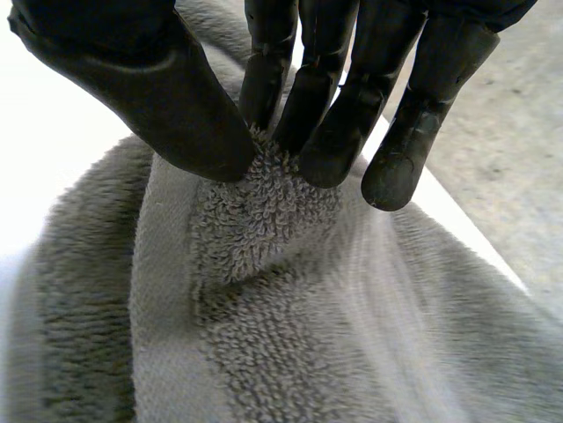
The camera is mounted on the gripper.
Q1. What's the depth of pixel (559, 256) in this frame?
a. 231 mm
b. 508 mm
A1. b

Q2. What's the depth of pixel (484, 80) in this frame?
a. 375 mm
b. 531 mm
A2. b

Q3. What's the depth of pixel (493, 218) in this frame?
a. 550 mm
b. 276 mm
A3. a

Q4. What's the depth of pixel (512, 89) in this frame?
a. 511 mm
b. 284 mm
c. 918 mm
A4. a

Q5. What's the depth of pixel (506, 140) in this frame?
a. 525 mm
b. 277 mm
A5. a

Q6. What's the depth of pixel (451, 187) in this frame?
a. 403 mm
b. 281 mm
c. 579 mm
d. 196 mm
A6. c

